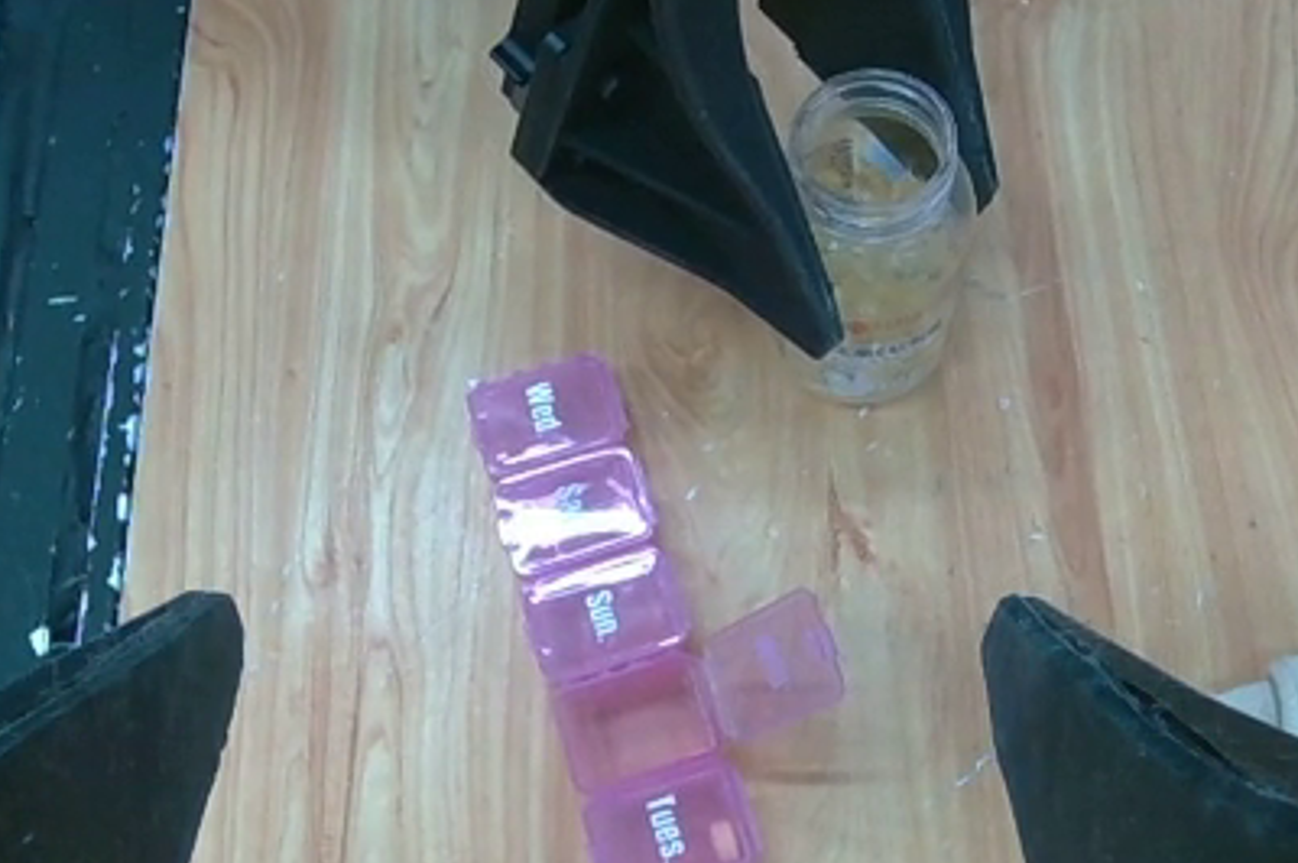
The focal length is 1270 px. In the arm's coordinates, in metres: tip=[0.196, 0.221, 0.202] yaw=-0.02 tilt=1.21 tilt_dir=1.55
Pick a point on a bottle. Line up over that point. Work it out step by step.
Bottle: at (884, 183)
Where the gripper would land: (641, 778)
Error right in the picture ≈ 0.056 m
Error up in the picture ≈ 0.123 m
Picture right, in the arm's axes = (cos(yaw), sin(yaw)) = (cos(-0.02), sin(-0.02)) = (1.000, -0.020)
Picture up, in the arm's axes = (-sin(yaw), cos(yaw)) = (0.020, 1.000)
Move = error right * picture right + error up * picture up = 0.056 * (1.000, -0.020) + 0.123 * (0.020, 1.000) = (0.058, 0.122) m
Target = tip + move = (0.196, 0.221) + (0.058, 0.122) = (0.254, 0.343) m
Distance to move = sqrt(0.058^2 + 0.122^2) = 0.135 m
Lined up before moving (within 0.02 m)? 0.135 >= 0.02, so no
